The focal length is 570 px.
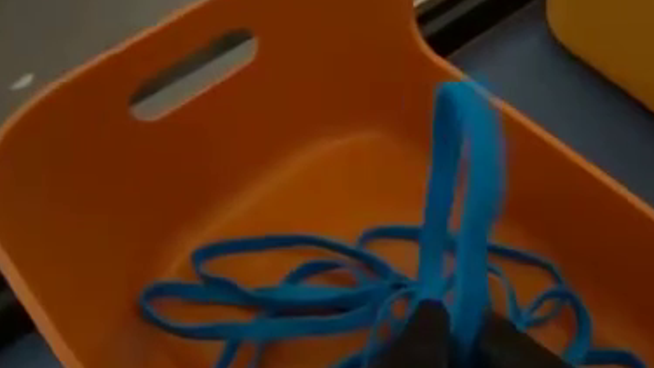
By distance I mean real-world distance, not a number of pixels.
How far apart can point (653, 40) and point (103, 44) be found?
165.1 centimetres

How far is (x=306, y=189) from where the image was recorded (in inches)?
9.14

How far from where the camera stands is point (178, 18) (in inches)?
7.20

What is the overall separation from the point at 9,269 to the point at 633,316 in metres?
0.185

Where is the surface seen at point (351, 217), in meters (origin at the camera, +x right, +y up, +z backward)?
(0.010, -0.013, -0.223)

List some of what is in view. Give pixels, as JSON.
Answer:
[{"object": "band", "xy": [456, 142]}]

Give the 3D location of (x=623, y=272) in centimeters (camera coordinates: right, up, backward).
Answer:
(9.9, -2.9, -17.6)

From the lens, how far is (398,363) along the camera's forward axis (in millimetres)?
76

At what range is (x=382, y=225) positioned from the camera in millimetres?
214

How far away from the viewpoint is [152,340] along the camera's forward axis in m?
0.196

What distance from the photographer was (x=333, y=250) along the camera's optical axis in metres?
0.212

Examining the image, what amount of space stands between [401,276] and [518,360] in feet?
0.400

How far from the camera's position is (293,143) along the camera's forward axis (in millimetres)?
235

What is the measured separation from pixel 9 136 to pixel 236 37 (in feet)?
0.260

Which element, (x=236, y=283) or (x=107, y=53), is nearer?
(x=107, y=53)

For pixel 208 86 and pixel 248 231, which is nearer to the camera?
pixel 208 86

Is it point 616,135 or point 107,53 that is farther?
point 616,135

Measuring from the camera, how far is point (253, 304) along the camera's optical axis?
0.202 metres
